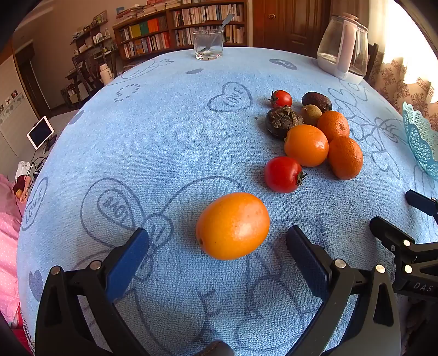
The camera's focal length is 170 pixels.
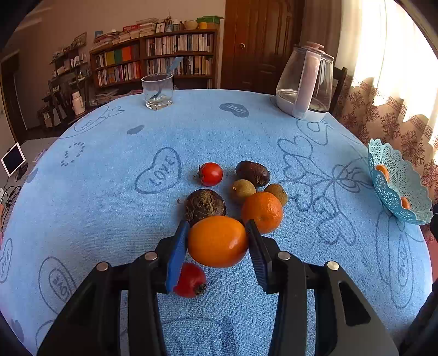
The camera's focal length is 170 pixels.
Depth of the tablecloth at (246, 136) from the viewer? 0.270 m
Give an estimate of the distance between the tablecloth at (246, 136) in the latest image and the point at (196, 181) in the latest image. 0.125 m
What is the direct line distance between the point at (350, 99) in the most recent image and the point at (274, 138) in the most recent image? 1.001 m
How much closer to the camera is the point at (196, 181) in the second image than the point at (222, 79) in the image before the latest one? 0.040 m
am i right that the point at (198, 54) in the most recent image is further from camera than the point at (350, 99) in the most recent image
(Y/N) Y
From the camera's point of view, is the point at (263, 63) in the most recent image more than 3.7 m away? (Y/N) N
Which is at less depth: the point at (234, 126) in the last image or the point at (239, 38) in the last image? the point at (234, 126) in the last image
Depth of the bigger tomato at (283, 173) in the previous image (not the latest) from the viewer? 0.111 m
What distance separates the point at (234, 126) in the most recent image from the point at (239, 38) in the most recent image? 1.777 m
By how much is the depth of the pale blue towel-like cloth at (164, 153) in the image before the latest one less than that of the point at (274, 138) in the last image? 0.122 m
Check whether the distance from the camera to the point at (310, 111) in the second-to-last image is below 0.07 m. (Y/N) N
